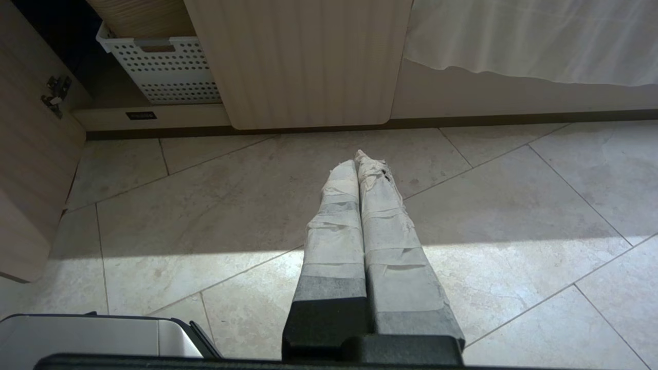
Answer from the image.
The surface at (94, 17) sits one thousand fifty-one millimetres from the camera.
The surface at (225, 142) sits nine hundred forty millimetres from the camera.
The surface at (505, 85) sits eight hundred fourteen millimetres from the camera.
The surface at (153, 115) sits eight hundred sixty-three millimetres from the camera.
